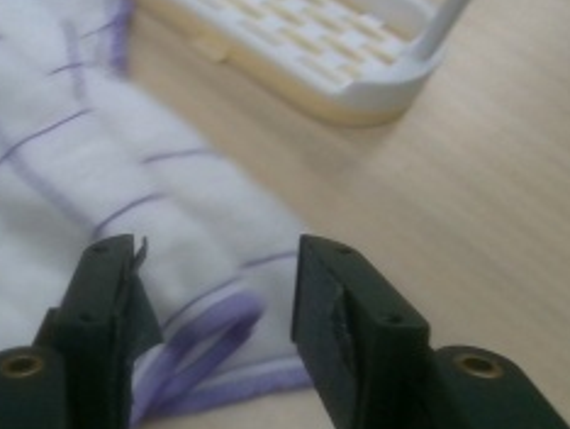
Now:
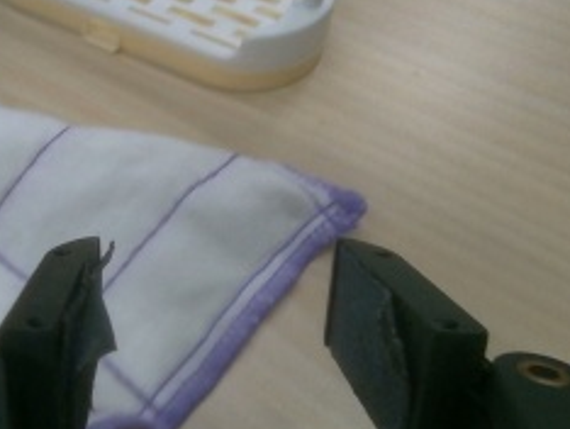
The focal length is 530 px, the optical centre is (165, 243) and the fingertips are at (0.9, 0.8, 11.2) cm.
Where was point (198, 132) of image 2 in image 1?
[291, 158]
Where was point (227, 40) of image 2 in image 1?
[332, 73]
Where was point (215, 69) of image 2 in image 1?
[317, 100]
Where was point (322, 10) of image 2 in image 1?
[430, 65]
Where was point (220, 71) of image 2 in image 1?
[321, 103]
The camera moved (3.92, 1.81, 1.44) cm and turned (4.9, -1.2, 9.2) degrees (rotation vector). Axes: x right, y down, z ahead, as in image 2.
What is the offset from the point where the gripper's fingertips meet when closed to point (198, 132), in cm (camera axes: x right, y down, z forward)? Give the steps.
In image 1: (291, 158)
Lens distortion: small
Without the rotation = (291, 158) rotated by (-4.9, 1.2, -9.2) degrees = (290, 184)
Disparity in x = 290 - 198 = 92 px
Pixels from centre = 290 - 165 = 125 px
Depth = (focal length * move right - pixels from centre * move ahead) / disparity = (530 * 3.92 - 125 * 1.44) / 92 = (2077.6 - 180) / 92 = 1897.6 / 92 = 20.6 cm
Right of the camera = (x - centre x) * depth / focal length = (198 - 165) * 20.6 / 530 = 1.3 cm
Down from the camera = (y - centre y) * depth / focal length = (132 - 243) * 20.6 / 530 = -4.3 cm
Offset = (right, down, depth) - fingertips = (1.3, -4.3, 20.6) - (0.9, 0.8, 11.2) = (0.4, -5.1, 9.4) cm
Would closing now pinch that exact spot? no
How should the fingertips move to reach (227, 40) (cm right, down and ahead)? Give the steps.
In image 1: (332, 73)
Lens distortion: small
Without the rotation = (332, 73) rotated by (-4.9, 1.2, -9.2) degrees = (315, 96)
Disparity in x = 315 - 227 = 88 px
Pixels from centre = 315 - 165 = 150 px
Depth = (focal length * move right - pixels from centre * move ahead) / disparity = (530 * 3.92 - 150 * 1.44) / 88 = (2077.6 - 216) / 88 = 1861.6 / 88 = 21.2 cm
Right of the camera = (x - centre x) * depth / focal length = (227 - 165) * 21.2 / 530 = 2.5 cm
Down from the camera = (y - centre y) * depth / focal length = (40 - 243) * 21.2 / 530 = -8.1 cm
Offset = (right, down, depth) - fingertips = (2.5, -8.1, 21.2) - (0.9, 0.8, 11.2) = (1.6, -8.9, 10.0) cm
Would closing now pinch that exact spot? no
